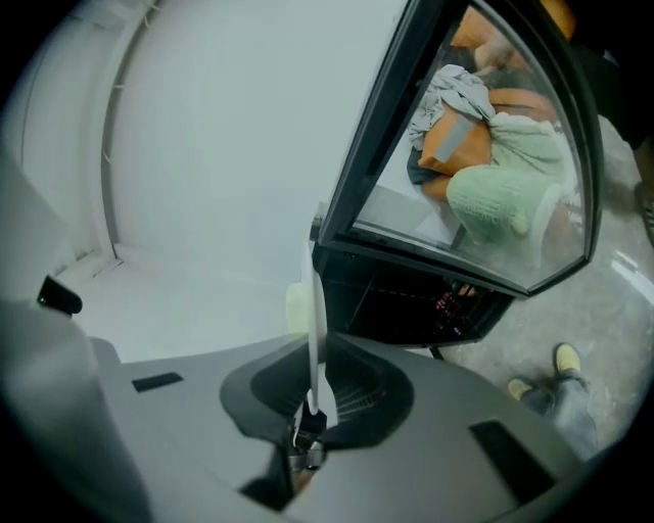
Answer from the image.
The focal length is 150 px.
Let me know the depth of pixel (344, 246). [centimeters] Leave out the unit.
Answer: 23.5
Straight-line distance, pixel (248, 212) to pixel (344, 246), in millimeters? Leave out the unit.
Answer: 635
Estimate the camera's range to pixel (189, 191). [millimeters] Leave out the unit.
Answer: 590
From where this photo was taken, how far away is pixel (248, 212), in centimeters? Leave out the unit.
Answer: 67.9
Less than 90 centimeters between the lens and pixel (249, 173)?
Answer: Yes.
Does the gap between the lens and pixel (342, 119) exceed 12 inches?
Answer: Yes.
